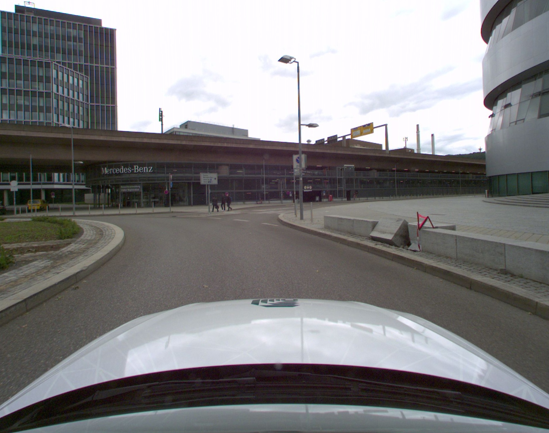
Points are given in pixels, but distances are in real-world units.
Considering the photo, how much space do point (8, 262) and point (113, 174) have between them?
4449cm

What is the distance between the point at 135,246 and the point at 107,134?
133 ft

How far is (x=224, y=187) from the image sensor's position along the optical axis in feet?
158

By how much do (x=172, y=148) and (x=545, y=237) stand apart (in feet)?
164

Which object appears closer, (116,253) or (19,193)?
(116,253)

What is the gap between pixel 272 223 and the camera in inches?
586

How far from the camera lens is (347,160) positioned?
67872 millimetres

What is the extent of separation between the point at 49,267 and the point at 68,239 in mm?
3317

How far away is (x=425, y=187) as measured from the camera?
75208 mm

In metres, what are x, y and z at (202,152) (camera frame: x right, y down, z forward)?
(-13.37, -11.75, 51.55)

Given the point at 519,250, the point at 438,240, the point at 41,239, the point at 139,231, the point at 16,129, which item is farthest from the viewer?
the point at 16,129

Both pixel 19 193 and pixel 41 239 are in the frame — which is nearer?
pixel 41 239

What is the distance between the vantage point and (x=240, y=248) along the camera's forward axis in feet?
27.2

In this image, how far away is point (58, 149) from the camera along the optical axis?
41918mm

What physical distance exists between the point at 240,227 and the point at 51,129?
40.7 metres

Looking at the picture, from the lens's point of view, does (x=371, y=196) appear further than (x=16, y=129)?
Yes

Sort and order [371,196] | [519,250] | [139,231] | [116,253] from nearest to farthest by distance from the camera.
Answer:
[519,250], [116,253], [139,231], [371,196]

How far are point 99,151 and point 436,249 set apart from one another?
50403mm

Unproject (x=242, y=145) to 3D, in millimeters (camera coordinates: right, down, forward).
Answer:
(-5894, -12711, 50816)

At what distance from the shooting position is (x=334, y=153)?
62.5m

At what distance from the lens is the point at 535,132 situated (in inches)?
1658

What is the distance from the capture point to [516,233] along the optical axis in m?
8.41

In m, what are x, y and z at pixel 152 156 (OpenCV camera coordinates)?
(-20.91, -10.23, 47.81)
